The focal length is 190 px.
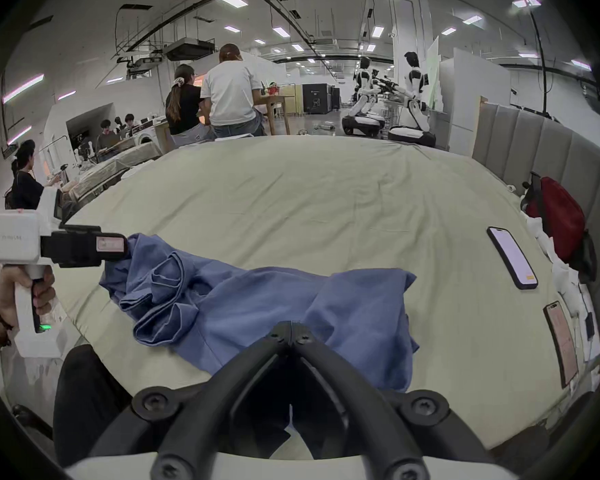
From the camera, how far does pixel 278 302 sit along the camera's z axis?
158 mm

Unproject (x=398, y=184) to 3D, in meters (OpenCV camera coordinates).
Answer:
(0.250, -0.139, 0.441)

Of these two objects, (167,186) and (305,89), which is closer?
(167,186)

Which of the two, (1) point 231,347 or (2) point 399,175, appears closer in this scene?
(1) point 231,347

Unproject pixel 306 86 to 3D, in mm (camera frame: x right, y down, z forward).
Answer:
(266, -5588, 5671)

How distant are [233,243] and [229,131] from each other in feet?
4.539

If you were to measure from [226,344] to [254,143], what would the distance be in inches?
37.46

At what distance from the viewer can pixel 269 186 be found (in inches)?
17.71

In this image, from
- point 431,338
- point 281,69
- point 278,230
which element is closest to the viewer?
point 431,338

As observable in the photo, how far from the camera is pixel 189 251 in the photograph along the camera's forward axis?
285mm

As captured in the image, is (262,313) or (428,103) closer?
(262,313)

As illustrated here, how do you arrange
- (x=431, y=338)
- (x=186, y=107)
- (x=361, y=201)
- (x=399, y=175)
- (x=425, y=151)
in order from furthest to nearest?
(x=186, y=107) > (x=425, y=151) > (x=399, y=175) > (x=361, y=201) > (x=431, y=338)

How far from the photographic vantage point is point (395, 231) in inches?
11.89

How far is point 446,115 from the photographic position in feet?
6.605

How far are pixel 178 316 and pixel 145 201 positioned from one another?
514 millimetres

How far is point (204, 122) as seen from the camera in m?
1.405

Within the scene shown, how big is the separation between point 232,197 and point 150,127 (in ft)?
8.797

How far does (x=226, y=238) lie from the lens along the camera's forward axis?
308 mm

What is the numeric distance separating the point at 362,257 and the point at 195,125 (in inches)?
70.00

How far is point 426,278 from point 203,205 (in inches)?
17.60

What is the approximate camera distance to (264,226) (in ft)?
1.071

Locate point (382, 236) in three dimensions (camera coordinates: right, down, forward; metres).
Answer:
(0.133, -0.005, 0.293)

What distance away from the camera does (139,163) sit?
1471 millimetres
